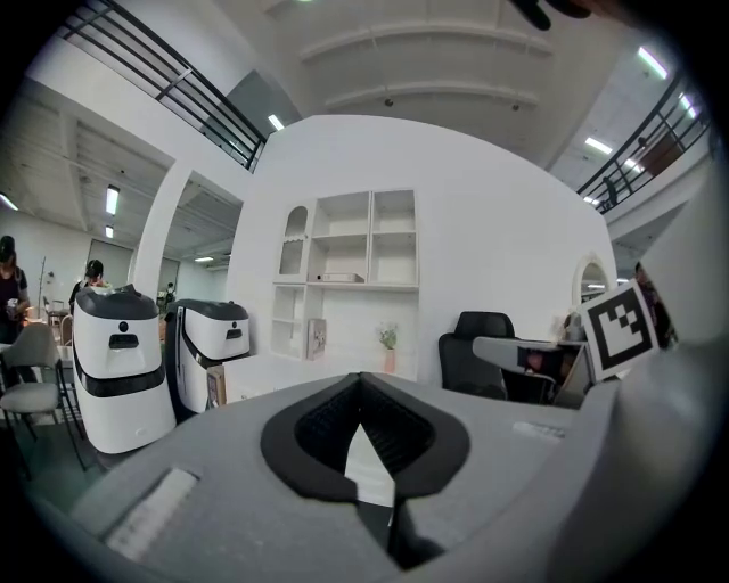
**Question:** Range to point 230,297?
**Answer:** 164.3 cm

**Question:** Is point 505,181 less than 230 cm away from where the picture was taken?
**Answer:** Yes

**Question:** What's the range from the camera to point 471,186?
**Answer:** 114.0 cm

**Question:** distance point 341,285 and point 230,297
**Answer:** 147.1 cm

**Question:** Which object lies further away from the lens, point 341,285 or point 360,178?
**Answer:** Point 360,178

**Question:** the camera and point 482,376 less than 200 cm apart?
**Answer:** Yes

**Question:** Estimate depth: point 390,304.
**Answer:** 118.4 cm

